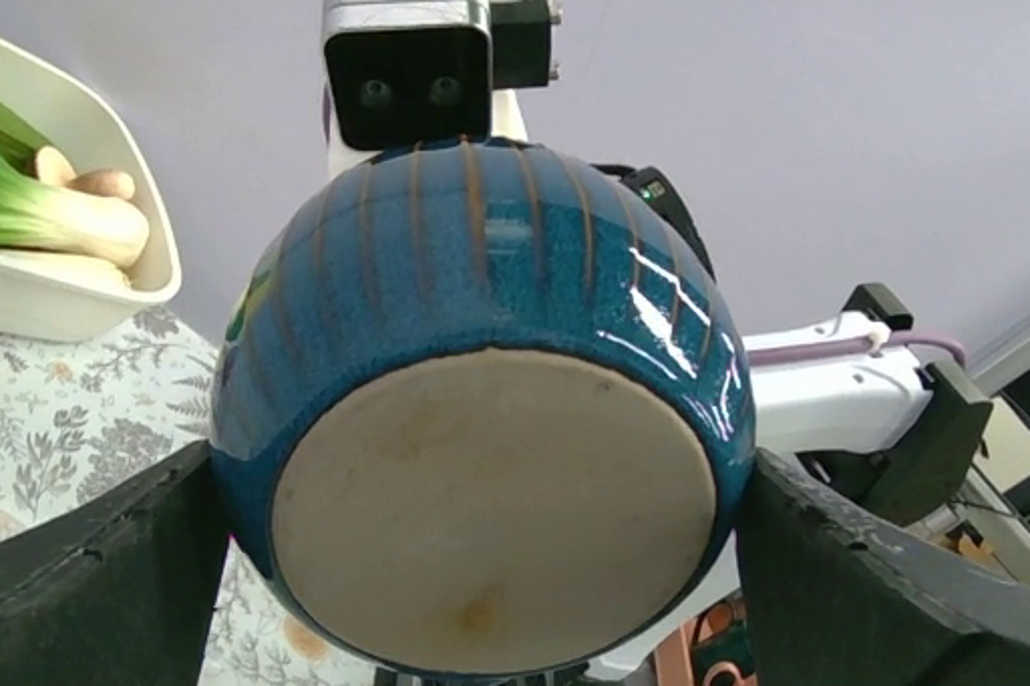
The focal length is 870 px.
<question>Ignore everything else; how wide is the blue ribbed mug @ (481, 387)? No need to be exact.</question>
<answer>0.08 m</answer>
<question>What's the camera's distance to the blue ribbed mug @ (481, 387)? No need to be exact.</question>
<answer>0.11 m</answer>
